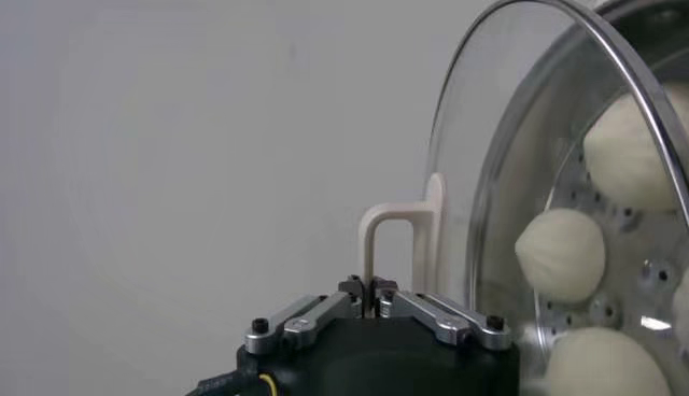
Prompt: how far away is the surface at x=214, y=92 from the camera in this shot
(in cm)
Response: That's 51.7 cm.

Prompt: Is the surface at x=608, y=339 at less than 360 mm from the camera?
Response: Yes

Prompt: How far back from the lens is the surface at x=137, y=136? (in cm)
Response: Roughly 52.0 cm from the viewpoint.

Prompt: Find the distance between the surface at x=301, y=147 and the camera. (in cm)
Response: Depth: 52.6 cm.

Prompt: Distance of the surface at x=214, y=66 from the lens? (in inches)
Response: It's about 20.3 in away.

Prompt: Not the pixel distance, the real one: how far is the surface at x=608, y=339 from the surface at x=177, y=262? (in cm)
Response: They're about 52.3 cm apart.

